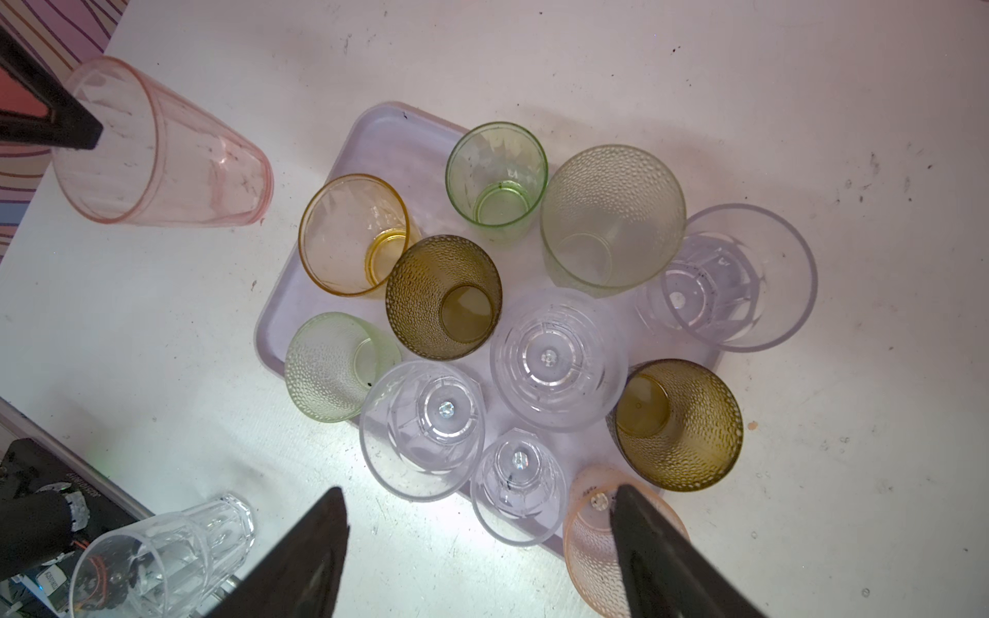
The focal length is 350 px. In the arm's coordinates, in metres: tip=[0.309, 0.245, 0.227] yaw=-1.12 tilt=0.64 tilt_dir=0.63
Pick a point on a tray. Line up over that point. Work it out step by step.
Tray: pixel (399, 144)
Going straight down, the gripper lands at: (511, 412)
Offset right in the picture: about -0.110 m
Offset up in the picture: about 0.244 m
Picture right, in the arm's axes = (cos(yaw), sin(yaw)) = (cos(-1.12), sin(-1.12)) = (0.436, -0.900)
Picture up, in the arm's axes = (-sin(yaw), cos(yaw)) = (0.900, 0.436)
Move = offset right * picture right + offset up * picture up = -0.110 * (0.436, -0.900) + 0.244 * (0.900, 0.436) = (0.172, 0.205) m
New position = tip + move = (0.309, 0.245) + (0.172, 0.205) = (0.481, 0.450) m
Length of the move = sqrt(0.172^2 + 0.205^2) = 0.268 m
Lined up before moving (within 0.02 m)? 0.268 >= 0.02, so no
